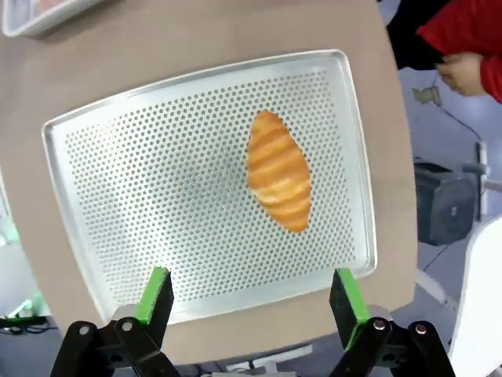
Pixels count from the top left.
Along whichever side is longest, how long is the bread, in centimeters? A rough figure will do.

about 13 cm

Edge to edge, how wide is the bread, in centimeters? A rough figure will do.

about 7 cm

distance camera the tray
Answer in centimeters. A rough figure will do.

about 33 cm

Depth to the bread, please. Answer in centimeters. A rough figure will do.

about 30 cm

